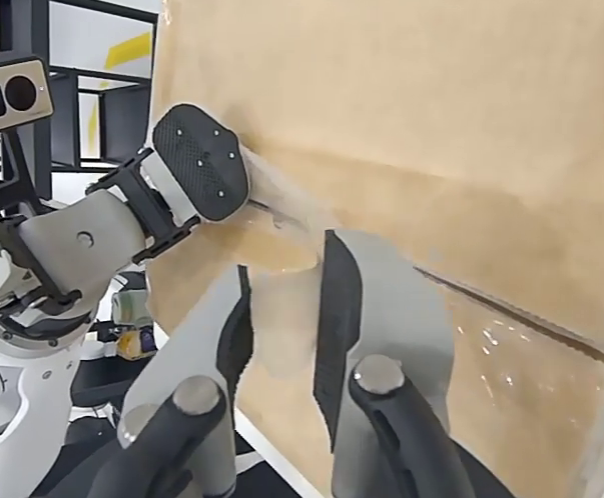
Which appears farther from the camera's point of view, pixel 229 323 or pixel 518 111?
pixel 518 111

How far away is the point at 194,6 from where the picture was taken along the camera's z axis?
0.942 feet

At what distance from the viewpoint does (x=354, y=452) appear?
8.1 cm

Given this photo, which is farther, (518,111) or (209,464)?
(518,111)

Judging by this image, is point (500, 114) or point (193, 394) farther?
point (500, 114)

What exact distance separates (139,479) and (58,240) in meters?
0.194

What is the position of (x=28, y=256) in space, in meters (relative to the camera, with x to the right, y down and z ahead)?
(-0.124, 0.005, 0.219)

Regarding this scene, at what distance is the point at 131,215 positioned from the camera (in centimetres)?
26.1

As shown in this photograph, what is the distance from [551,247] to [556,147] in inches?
1.12

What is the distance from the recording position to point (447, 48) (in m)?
0.160

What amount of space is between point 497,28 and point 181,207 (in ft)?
0.571

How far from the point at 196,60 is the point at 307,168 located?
123 mm

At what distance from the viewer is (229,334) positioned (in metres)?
0.095

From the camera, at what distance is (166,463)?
2.76 inches

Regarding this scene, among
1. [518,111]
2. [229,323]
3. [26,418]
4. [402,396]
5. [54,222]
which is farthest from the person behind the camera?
[26,418]

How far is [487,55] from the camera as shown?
0.149m

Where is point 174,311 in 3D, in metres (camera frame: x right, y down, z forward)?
(-0.093, 0.048, 0.351)

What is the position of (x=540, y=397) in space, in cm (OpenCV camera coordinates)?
(7.1, 4.6, 14.6)

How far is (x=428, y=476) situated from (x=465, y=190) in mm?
112

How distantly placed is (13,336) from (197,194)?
15.1 centimetres

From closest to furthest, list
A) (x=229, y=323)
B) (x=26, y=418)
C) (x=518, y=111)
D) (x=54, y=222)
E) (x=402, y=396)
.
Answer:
(x=402, y=396), (x=229, y=323), (x=518, y=111), (x=54, y=222), (x=26, y=418)

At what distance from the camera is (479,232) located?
157 mm

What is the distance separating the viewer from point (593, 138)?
0.420ft
